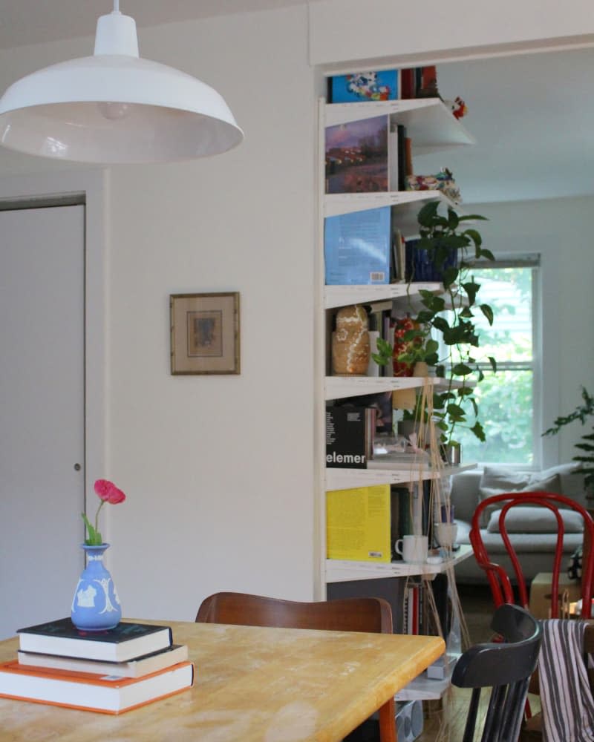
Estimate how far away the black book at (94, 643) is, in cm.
163.1
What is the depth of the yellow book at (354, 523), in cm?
380.1
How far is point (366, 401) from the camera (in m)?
3.963
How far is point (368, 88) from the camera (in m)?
3.904
